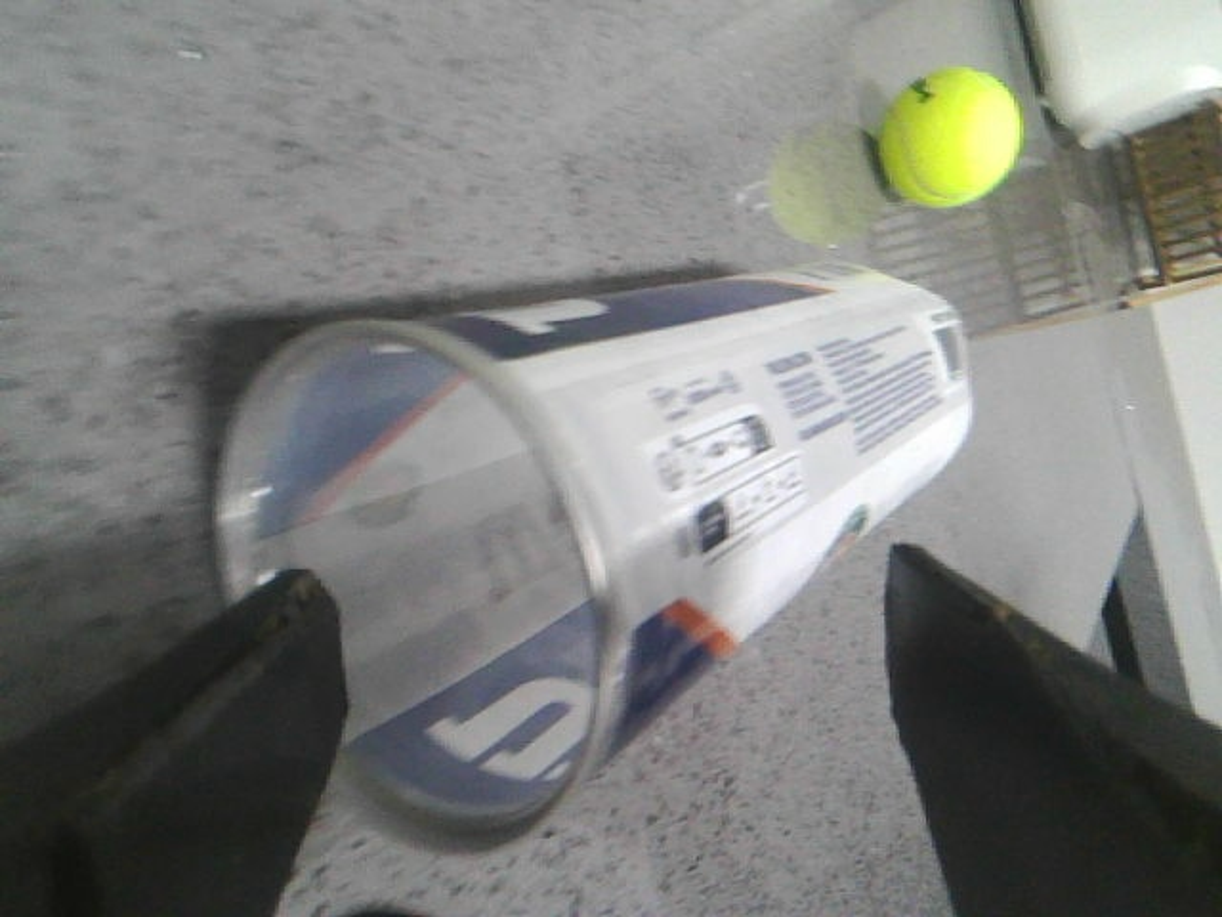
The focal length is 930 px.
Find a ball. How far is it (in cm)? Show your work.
Location: (951, 128)
Opposite edges: (903, 91), (996, 184)
Size in the image = √((996 − 903)² + (184 − 91)²) = 132 px
Actual size ≈ 6.4 cm
Depth = focal length × actual size / size in the image = 930 × 6.4 / 132 = 45.1 cm
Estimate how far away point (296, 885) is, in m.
0.152
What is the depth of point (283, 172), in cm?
17.8
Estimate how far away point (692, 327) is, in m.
0.165
